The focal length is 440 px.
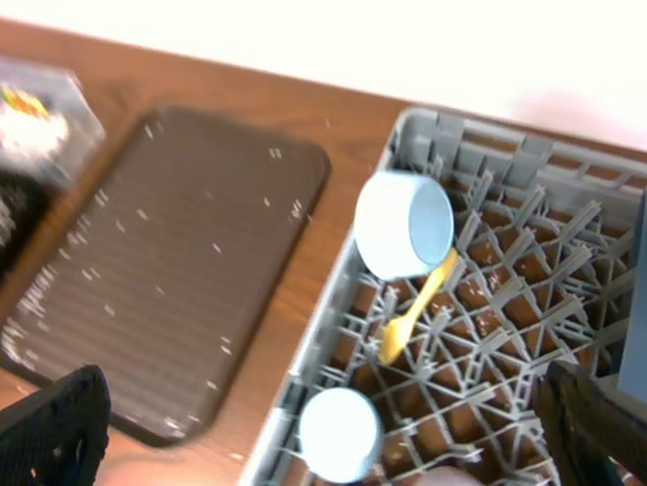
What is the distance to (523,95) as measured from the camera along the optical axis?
55.2 centimetres

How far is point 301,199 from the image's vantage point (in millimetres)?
569

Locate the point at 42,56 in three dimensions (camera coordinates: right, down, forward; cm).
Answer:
(-47.8, -31.8, 72.8)

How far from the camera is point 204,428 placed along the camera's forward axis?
1.510ft

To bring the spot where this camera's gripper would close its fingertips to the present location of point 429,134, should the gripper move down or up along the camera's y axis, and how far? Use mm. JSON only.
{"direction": "up", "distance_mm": 161}

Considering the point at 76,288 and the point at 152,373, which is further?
the point at 76,288

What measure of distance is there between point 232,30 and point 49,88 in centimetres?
26.3

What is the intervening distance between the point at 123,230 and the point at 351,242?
32.0cm

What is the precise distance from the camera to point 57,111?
59.9 cm

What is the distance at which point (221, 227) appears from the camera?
55.9 centimetres

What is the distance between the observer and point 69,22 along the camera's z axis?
0.736 metres

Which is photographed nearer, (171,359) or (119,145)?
(171,359)

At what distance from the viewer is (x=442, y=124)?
1.624 feet

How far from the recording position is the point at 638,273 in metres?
0.306

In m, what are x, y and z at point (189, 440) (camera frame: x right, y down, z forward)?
(-0.140, 0.207, 0.455)

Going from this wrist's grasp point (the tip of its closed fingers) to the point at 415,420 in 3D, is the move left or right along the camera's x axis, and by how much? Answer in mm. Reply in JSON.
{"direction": "right", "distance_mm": 95}

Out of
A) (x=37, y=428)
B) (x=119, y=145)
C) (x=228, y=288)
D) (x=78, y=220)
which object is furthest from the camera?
(x=119, y=145)

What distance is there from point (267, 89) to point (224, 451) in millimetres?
491

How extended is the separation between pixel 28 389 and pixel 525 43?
2.244 ft

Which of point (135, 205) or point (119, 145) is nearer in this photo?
point (135, 205)

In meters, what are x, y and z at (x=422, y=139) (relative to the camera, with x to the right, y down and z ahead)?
(0.118, -0.123, 0.523)

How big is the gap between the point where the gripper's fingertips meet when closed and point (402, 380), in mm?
390

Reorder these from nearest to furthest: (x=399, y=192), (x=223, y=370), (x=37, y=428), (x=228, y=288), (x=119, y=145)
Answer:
(x=37, y=428) → (x=399, y=192) → (x=223, y=370) → (x=228, y=288) → (x=119, y=145)

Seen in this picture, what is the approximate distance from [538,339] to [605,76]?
0.997 feet

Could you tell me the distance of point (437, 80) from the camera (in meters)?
0.580

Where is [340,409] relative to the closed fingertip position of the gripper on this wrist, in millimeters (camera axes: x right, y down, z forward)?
(15, 95, 245)

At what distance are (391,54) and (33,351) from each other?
0.575 metres
